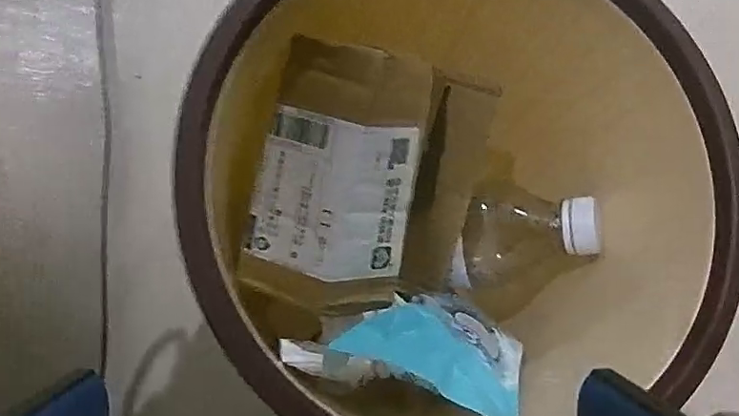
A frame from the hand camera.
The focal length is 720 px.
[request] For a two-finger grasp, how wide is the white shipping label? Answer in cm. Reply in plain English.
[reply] I'd say 7.4 centimetres.
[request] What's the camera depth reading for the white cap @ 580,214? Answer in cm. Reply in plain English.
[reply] The camera is 37.1 centimetres from the white cap @ 580,214.
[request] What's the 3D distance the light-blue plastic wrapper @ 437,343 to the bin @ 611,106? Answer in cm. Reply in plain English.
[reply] roughly 14.8 centimetres
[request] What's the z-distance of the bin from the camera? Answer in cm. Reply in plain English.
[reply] It's roughly 34.1 centimetres from the lens.
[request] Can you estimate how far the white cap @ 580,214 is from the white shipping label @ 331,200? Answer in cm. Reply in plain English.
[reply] About 14.0 centimetres apart.
